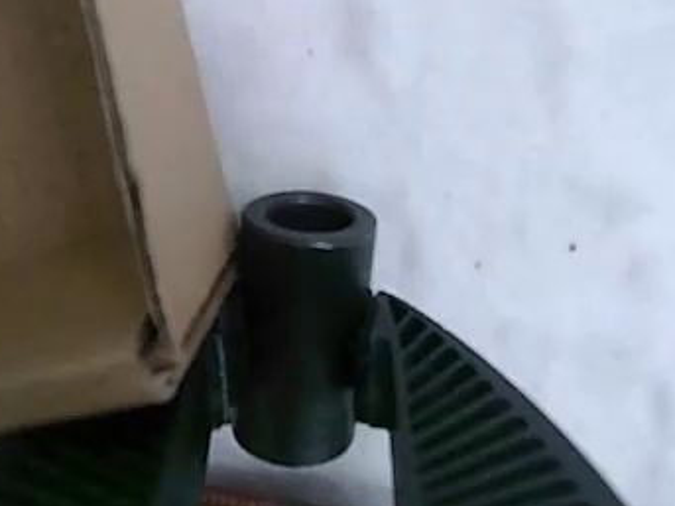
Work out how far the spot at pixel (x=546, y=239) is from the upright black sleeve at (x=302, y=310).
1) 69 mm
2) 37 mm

2

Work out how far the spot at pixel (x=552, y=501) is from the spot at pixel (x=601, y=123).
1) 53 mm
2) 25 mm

1

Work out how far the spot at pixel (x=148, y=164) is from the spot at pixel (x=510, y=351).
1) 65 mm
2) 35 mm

1

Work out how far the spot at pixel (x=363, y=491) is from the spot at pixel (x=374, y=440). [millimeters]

9 mm.

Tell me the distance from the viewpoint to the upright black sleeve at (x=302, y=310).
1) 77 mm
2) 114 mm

2

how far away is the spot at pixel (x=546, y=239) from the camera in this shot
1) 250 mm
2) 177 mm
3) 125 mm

3

